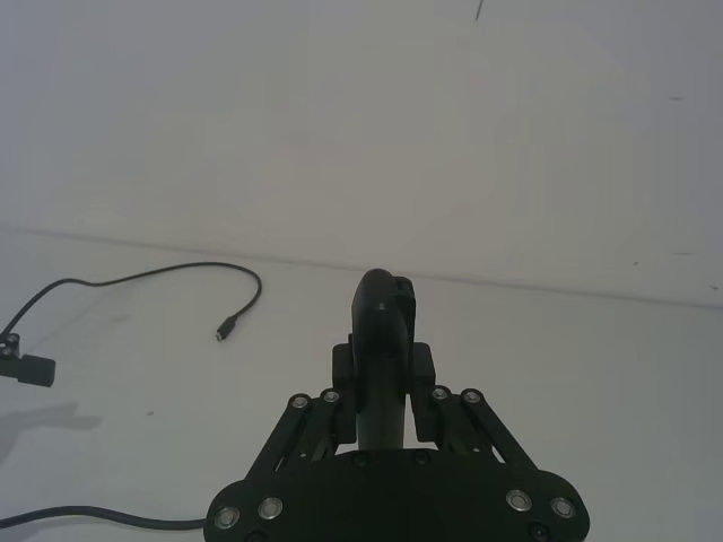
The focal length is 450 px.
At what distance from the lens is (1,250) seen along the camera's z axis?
65.2 centimetres

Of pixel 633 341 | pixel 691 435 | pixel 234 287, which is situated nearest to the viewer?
pixel 691 435

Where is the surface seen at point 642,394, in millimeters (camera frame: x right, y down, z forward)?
(265, 118, 419)

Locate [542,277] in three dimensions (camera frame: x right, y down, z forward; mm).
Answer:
(244, 8, 603)

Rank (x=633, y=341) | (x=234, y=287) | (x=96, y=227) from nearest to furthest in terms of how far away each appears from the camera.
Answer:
(x=633, y=341)
(x=234, y=287)
(x=96, y=227)

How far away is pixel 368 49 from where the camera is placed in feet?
1.657

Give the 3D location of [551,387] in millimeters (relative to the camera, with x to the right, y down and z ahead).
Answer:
(180, 112, 423)

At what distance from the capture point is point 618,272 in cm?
58.0

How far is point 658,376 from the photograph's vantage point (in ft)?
1.452

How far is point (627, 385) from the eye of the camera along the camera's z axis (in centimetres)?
42.9

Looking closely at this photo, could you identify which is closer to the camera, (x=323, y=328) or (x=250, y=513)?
(x=250, y=513)

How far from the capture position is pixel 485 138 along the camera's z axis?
1.737ft

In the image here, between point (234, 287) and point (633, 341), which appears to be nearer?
point (633, 341)

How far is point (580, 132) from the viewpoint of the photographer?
0.507 meters

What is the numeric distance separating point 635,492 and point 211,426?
0.336 meters

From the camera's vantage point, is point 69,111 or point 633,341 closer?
point 633,341

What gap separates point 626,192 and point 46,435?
64.2cm

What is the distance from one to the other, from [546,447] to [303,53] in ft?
1.591

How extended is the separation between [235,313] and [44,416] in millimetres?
197

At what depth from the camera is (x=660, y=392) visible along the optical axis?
0.423 m

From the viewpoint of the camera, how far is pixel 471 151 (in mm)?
540

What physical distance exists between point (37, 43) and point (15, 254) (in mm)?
294
